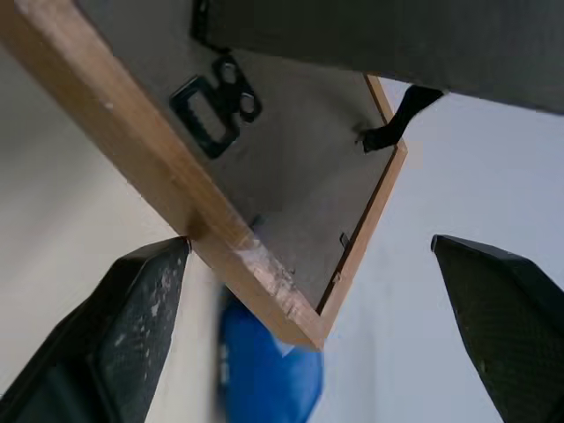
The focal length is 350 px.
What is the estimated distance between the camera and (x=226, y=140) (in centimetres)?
10.3

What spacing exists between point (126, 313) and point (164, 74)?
5.8 centimetres

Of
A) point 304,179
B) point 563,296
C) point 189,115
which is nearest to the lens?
point 563,296

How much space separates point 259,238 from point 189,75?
52 millimetres

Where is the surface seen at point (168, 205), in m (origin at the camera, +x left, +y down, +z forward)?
(0.030, -0.002, 0.097)

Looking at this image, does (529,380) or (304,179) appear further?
(304,179)

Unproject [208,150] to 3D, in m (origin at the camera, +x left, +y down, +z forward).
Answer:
(0.019, -0.017, 0.098)

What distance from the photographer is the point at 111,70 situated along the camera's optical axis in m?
0.08

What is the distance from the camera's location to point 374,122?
0.20m

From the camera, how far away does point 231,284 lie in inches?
4.61

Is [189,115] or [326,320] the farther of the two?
[326,320]

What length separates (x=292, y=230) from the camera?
12.6 cm

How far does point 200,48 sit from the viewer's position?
0.10 meters

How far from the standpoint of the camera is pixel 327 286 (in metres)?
0.14

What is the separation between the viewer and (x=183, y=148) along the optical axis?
8.9cm

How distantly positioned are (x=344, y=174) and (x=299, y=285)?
6.4 centimetres

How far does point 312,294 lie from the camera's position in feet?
0.44

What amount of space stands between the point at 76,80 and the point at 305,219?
87mm

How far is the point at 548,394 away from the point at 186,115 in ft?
0.32

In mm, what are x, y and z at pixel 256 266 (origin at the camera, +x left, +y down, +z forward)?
(7, 17, 106)

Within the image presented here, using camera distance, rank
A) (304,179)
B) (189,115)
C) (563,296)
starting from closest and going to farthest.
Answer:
(563,296) → (189,115) → (304,179)

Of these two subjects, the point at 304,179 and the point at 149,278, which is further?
the point at 304,179
